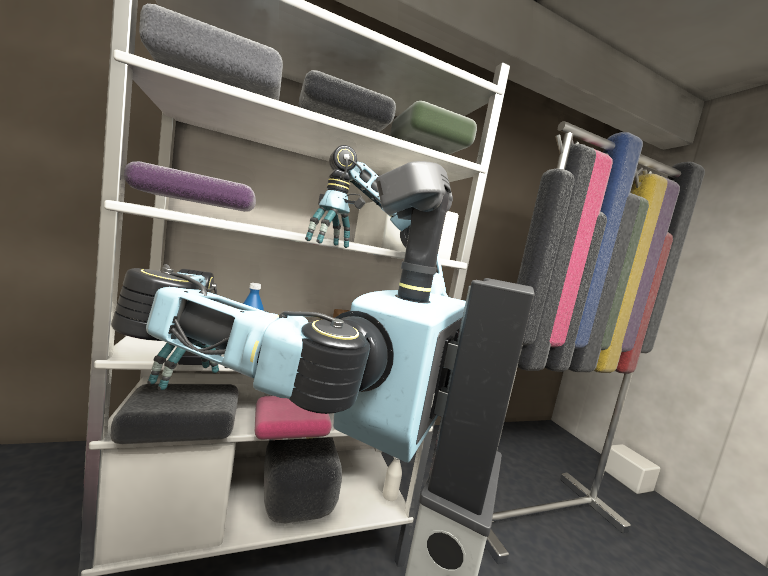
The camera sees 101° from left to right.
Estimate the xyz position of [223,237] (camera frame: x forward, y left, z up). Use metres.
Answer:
(1.260, 0.633, 0.199)

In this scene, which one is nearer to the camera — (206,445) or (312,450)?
(206,445)

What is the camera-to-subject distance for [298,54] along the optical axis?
41.49 inches

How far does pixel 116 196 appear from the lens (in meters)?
0.781

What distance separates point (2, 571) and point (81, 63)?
1977 mm

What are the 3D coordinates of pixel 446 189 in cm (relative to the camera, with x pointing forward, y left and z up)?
(59.0, -11.5, 18.2)

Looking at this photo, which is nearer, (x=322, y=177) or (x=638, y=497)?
(x=322, y=177)

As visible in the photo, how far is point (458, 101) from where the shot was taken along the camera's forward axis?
117.6 cm

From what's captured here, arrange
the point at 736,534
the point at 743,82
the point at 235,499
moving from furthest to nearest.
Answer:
the point at 743,82, the point at 736,534, the point at 235,499

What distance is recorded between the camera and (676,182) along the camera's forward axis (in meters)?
1.628

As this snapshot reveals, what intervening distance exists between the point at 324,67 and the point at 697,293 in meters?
2.541

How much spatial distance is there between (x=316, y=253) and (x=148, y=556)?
3.726ft

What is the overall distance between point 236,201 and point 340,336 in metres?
0.665

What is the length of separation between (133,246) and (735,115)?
3567 millimetres

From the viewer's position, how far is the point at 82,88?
1438mm

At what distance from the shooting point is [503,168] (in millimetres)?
2261

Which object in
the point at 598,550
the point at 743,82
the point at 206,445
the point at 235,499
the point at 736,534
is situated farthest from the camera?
the point at 743,82

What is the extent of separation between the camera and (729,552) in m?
1.715

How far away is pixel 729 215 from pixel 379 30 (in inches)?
93.44

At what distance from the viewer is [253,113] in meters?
0.922

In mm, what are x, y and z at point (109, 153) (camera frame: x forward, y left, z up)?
(761, 654, 320)

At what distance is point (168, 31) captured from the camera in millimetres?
748

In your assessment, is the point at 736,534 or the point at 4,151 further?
the point at 736,534
